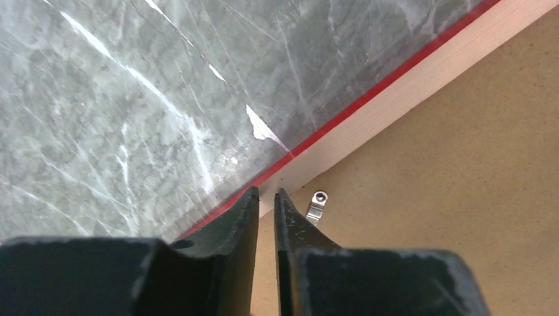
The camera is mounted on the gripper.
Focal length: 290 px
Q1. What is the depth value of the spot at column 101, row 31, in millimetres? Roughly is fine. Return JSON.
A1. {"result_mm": 154}

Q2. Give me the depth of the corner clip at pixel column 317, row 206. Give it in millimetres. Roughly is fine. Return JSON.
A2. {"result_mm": 161}

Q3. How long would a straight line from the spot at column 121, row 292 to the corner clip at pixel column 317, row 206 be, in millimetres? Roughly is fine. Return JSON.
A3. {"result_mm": 137}

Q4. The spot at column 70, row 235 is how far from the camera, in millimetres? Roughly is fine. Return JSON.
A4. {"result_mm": 210}

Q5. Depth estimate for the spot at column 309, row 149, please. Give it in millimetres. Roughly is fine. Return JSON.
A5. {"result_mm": 144}

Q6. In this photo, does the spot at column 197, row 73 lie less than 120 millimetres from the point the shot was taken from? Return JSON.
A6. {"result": false}

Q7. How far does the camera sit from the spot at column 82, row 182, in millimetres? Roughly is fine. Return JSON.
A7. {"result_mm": 191}

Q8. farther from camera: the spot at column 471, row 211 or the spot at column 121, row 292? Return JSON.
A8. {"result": "spot at column 471, row 211"}

